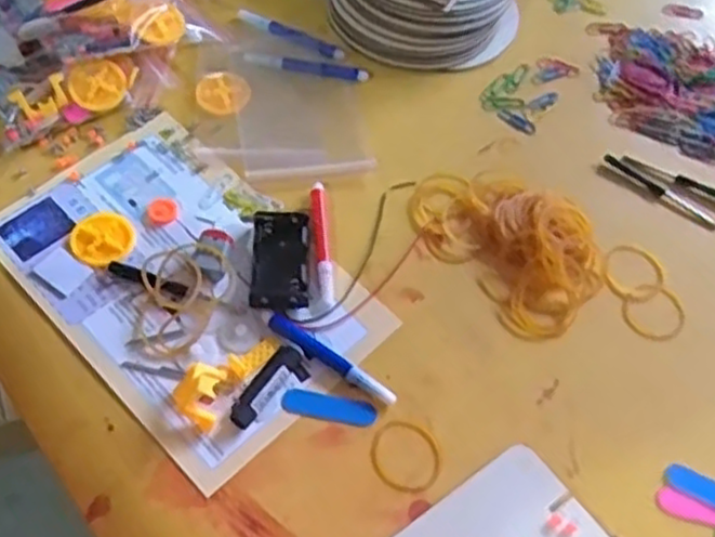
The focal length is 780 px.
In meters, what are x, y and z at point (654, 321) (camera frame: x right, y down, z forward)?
(0.165, 0.029, 0.443)

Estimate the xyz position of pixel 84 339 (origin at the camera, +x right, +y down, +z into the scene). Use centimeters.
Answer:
(-14.2, 3.7, 39.7)

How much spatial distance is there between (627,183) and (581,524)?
22.1cm

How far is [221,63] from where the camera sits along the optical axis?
51.1 centimetres

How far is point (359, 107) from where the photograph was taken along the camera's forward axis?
1.657ft

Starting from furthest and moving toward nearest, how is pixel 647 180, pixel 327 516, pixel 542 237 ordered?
pixel 647 180 → pixel 542 237 → pixel 327 516

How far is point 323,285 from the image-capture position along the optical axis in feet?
1.40

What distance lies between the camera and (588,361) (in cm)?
42.6

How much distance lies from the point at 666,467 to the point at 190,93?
35.1 centimetres

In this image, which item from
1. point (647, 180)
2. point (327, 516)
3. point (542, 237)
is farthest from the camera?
point (647, 180)

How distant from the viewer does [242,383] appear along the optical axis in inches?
15.59

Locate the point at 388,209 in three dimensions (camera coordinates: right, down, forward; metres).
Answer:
(0.019, -0.035, 0.468)

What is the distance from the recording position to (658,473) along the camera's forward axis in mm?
395

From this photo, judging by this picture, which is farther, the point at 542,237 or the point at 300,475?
the point at 542,237

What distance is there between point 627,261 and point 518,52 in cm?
17.8

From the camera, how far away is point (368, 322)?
0.43 meters

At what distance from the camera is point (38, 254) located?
1.398 ft

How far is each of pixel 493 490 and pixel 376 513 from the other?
57 millimetres

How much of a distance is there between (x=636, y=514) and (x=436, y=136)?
0.25 m

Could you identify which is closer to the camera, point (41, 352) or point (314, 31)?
point (41, 352)

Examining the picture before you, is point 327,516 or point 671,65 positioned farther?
point 671,65

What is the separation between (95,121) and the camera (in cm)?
47.7

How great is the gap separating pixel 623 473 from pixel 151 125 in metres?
0.34
